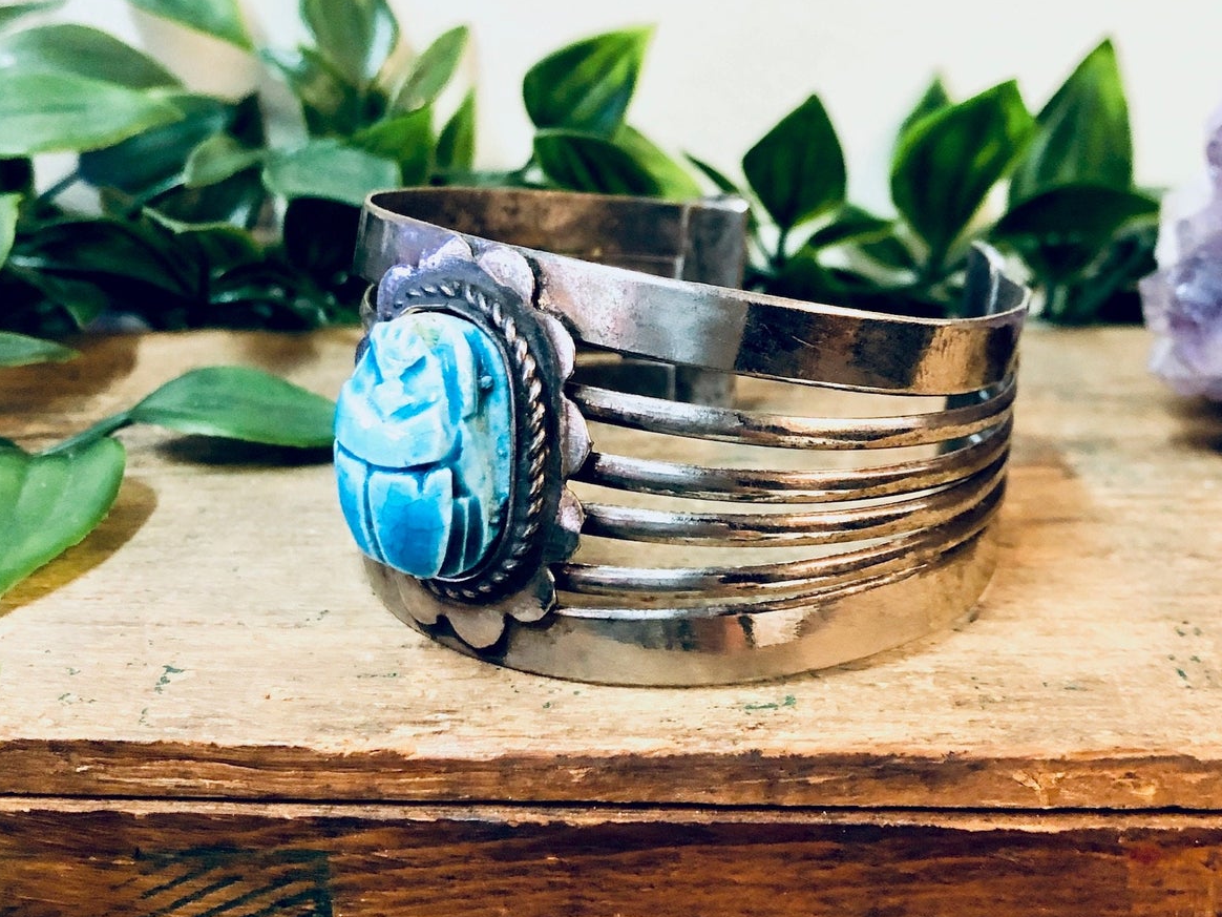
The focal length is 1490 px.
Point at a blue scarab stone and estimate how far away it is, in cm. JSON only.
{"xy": [428, 445], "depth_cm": 13.3}
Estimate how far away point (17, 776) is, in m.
0.124
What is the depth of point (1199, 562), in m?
0.155
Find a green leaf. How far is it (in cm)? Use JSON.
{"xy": [48, 115], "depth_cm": 17.1}
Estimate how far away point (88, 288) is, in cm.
20.3
